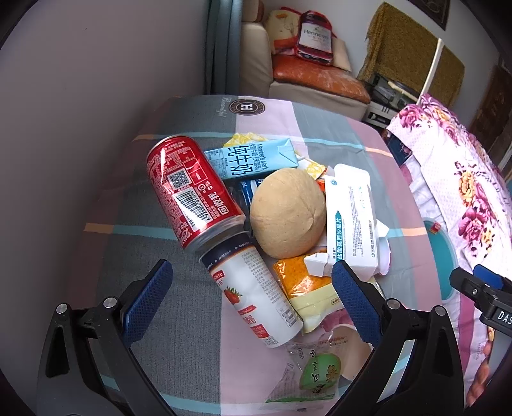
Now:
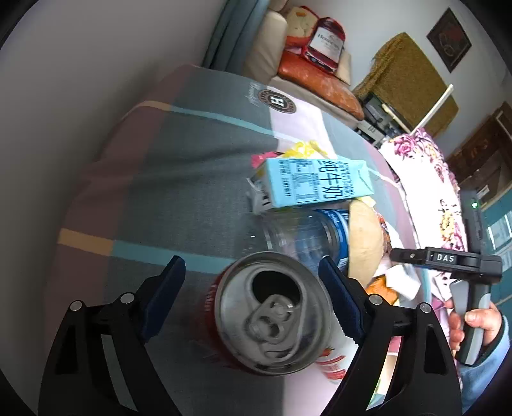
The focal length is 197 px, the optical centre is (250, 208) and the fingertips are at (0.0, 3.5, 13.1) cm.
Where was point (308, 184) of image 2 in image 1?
[218, 166]
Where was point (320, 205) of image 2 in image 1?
[235, 181]
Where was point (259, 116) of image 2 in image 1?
[225, 124]
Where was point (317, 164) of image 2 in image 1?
[227, 151]
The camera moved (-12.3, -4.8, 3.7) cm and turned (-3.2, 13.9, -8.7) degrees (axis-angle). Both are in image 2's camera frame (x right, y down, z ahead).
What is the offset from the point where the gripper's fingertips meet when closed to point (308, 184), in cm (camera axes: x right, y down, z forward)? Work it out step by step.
Match in image 1: (218, 166)
Lens distortion: small
With the camera's turn undone = (218, 166) rotated by (3.2, -13.9, 8.7) degrees = (174, 142)
Disparity in x = 174 - 308 = -134 px
Pixels from centre = 174 - 250 = -76 px
Depth = (focal length * move right - pixels from centre * move ahead) / disparity = (197 * (-12.3) - (-76) * 3.7) / (-134) = (-2423.1 - (-281.2)) / (-134) = -2141.9 / (-134) = 16.0 cm
Right of the camera ≈ 4.9 cm
Down from the camera ≈ -2.0 cm
From the fingertips = (right, down, depth) - fingertips = (4.9, -2.0, 16.0) - (0.0, 3.5, 13.1) = (4.9, -5.5, 2.9) cm
Between the fingers? no
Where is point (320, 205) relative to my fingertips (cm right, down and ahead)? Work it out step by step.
Match in image 1: (235, 181)
Lens distortion: small
With the camera's turn undone = (235, 181) rotated by (3.2, -13.9, 8.7) degrees = (190, 162)
Disparity in x = 190 - 320 = -130 px
Pixels from centre = 190 - 250 = -60 px
Depth = (focal length * move right - pixels from centre * move ahead) / disparity = (197 * (-12.3) - (-60) * 3.7) / (-130) = (-2423.1 - (-222)) / (-130) = -2201.1 / (-130) = 16.9 cm
Right of the camera ≈ 6.3 cm
Down from the camera ≈ -0.2 cm
From the fingertips = (right, down, depth) - fingertips = (6.3, -0.2, 16.9) - (0.0, 3.5, 13.1) = (6.3, -3.7, 3.8) cm
Between the fingers? no
